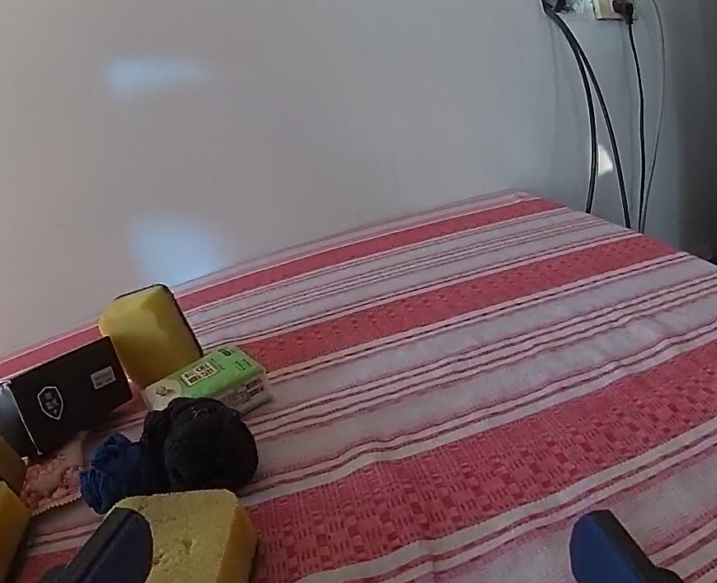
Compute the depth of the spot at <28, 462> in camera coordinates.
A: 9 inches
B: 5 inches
A: 9 inches
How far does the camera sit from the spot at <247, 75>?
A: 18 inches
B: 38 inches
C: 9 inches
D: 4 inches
A: 18 inches
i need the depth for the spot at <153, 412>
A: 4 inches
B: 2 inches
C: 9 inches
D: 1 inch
C: 9 inches
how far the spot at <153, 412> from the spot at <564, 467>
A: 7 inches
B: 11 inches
A: 7 inches
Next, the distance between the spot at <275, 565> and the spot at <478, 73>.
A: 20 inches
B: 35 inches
A: 20 inches
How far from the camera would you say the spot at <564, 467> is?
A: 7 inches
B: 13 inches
A: 7 inches
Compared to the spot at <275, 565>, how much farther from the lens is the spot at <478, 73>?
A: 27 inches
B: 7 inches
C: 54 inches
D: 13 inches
D: 13 inches
